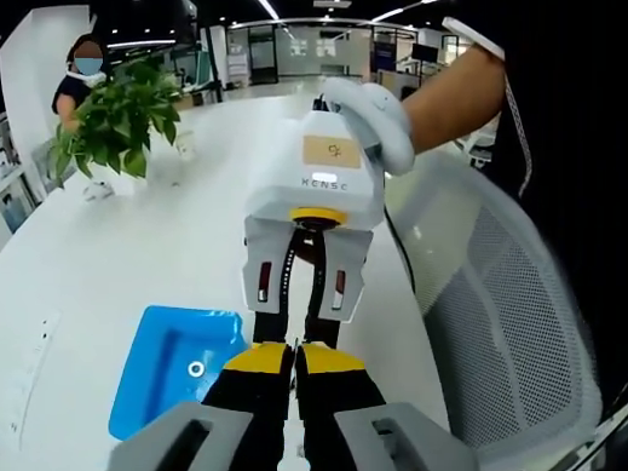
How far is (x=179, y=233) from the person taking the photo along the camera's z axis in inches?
17.03

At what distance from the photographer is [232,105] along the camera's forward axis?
4.480ft

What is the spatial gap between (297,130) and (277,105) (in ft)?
4.397

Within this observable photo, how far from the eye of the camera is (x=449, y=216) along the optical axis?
352mm

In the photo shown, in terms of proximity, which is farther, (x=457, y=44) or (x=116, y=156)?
(x=457, y=44)

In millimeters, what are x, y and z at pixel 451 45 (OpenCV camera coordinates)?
(3312, -4294, 4030)

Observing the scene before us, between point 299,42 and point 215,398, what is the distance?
678.3 centimetres

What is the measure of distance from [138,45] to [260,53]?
10.066 feet

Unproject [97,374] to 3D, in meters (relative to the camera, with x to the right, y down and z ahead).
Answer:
(-0.278, 0.189, 0.206)

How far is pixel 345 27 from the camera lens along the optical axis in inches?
181.33

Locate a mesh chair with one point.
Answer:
(505, 325)

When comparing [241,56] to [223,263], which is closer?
[223,263]

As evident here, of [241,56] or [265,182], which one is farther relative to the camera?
[241,56]

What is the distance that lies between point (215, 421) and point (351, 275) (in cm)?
13.1

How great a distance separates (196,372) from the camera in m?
0.238

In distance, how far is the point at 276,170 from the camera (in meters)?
0.105

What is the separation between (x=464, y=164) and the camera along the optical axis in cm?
32.4

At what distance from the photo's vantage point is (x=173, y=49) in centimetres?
433.5
